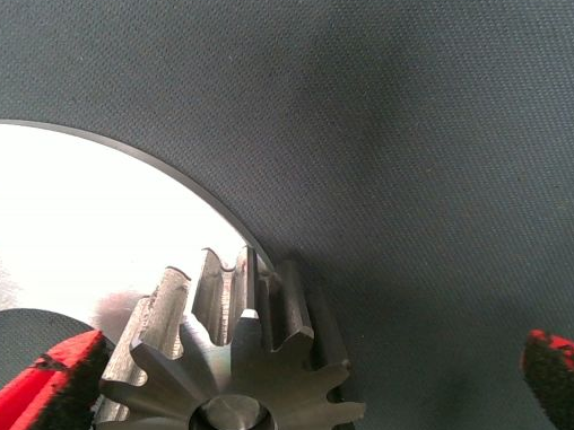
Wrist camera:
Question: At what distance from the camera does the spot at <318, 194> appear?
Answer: 10.5 cm

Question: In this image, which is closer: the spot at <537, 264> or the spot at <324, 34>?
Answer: the spot at <324, 34>

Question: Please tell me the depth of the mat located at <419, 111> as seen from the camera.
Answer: 10.3 cm

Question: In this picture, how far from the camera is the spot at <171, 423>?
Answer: 7.6 cm

